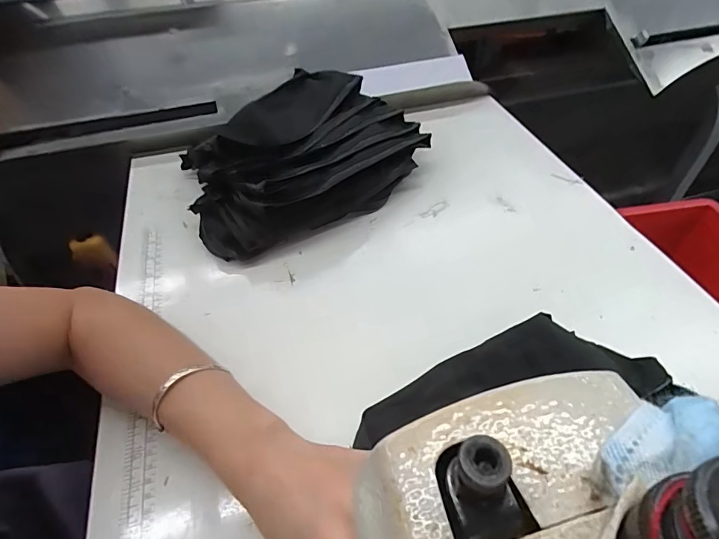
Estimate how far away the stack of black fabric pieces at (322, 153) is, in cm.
50.8
